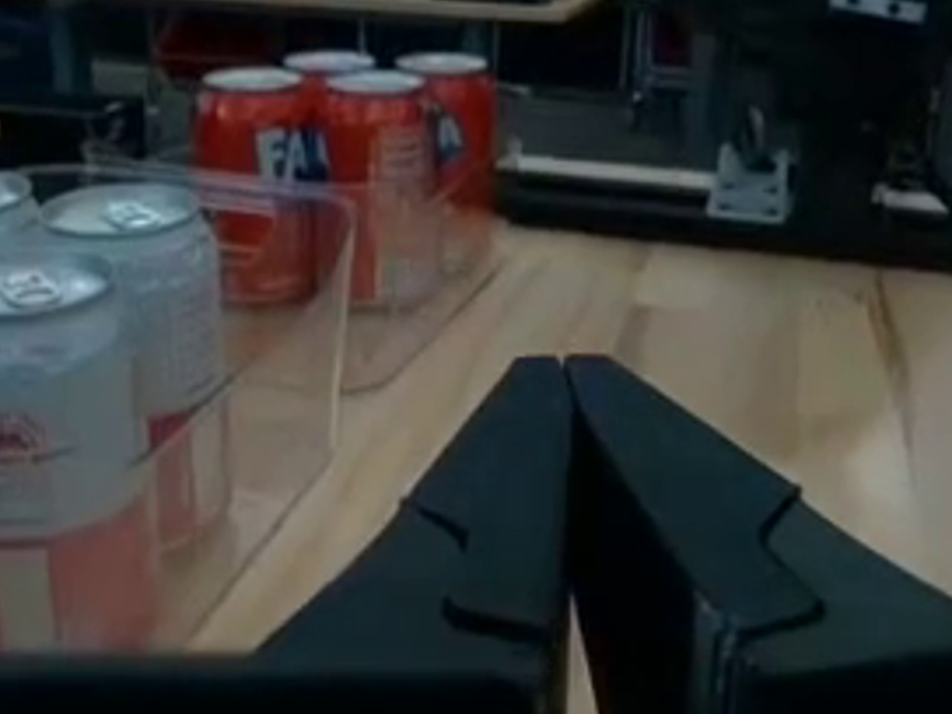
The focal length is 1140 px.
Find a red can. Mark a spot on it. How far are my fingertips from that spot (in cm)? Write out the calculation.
Where the fingertips would meet: pixel (553, 412), depth: about 11.0 cm
Red can: pixel (460, 85), depth: about 64.5 cm
Ahead = object depth - fingertip depth = 64.5 - 11.0 = 53.5 cm
Right of the fingertips: about -0.4 cm
Down from the fingertips: about -9.2 cm
Distance = sqrt(ahead^2 + right^2 + down^2) = sqrt(53.5^2 + (-0.4)^2 + (-9.2)^2) = 54.3 cm
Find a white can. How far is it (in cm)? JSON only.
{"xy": [26, 414], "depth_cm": 30.2}
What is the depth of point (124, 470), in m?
0.331
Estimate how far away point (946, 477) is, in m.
0.475
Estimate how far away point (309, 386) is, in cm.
52.8
